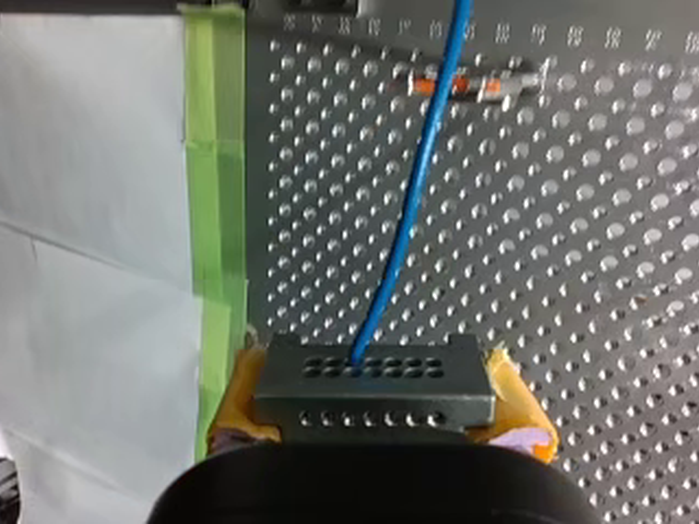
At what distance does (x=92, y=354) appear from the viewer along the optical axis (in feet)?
2.004

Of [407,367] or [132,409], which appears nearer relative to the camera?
[407,367]

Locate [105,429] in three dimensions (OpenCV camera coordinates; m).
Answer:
(-0.235, 0.161, 0.637)

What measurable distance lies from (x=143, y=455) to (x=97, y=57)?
35.3 centimetres

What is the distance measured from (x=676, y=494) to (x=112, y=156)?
0.472 m

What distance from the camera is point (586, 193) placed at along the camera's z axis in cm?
38.2

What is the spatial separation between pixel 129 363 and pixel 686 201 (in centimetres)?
46.2

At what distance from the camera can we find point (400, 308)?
45.2 centimetres

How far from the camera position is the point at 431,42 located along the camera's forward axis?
0.398 meters

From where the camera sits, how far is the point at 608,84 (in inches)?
14.26

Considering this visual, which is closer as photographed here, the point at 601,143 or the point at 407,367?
the point at 407,367

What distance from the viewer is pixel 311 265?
47.5 centimetres

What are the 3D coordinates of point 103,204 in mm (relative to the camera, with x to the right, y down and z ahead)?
(-202, -48, 550)

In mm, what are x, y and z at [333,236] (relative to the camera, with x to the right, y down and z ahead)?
(-11, -18, 461)

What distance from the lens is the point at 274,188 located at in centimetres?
47.1

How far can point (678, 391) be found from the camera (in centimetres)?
38.9

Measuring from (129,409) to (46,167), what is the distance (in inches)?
8.94

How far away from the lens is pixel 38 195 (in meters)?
0.585

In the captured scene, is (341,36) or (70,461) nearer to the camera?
(341,36)

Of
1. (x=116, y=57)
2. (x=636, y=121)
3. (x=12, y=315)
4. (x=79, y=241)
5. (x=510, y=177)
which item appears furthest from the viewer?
(x=12, y=315)

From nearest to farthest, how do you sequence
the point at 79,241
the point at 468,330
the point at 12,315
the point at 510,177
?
1. the point at 510,177
2. the point at 468,330
3. the point at 79,241
4. the point at 12,315

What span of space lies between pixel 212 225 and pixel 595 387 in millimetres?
294

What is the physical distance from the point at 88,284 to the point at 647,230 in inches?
17.84
